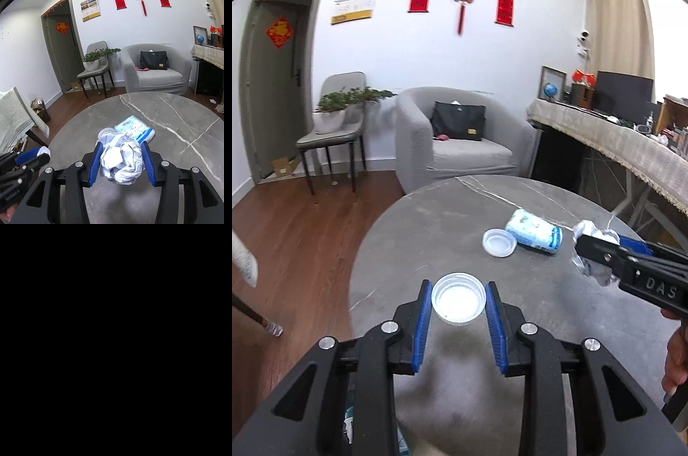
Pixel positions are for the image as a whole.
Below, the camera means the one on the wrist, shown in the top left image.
How far is the round grey marble table @ 182,130 away from the crumpled white paper ball @ 122,162?
a) 1454 mm b) 716 mm c) 353 mm d) 174 mm
d
How far is the point at 150,60 away from the point at 158,109?
a) 1031 mm b) 731 mm
a
How far is the point at 182,147 away from the point at 188,41?
a) 3328 mm b) 1608 mm
b
